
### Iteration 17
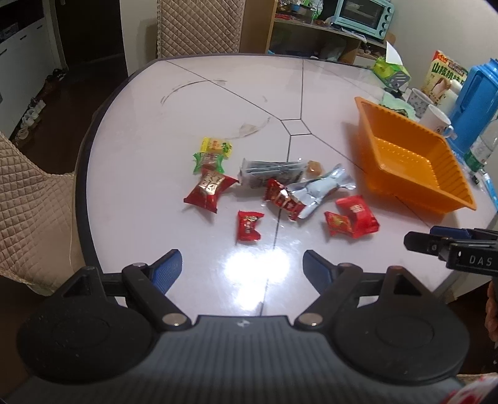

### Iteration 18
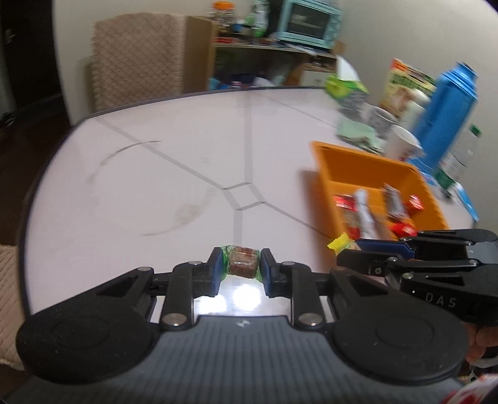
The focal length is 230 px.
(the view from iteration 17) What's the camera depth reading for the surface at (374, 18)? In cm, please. 94.8 cm
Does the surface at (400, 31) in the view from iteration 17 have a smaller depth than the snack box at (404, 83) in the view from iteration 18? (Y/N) N
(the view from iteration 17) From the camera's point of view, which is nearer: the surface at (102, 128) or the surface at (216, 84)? the surface at (102, 128)
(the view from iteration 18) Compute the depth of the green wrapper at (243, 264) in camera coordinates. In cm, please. 13.7 cm
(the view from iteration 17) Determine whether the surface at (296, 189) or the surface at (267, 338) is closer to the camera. the surface at (267, 338)
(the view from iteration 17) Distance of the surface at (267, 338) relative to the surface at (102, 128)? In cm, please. 42.8 cm
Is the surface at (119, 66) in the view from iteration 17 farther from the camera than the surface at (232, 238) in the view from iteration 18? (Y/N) Y
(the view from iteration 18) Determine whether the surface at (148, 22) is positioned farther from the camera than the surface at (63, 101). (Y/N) N
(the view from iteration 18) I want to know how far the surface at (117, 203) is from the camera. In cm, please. 31.2 cm
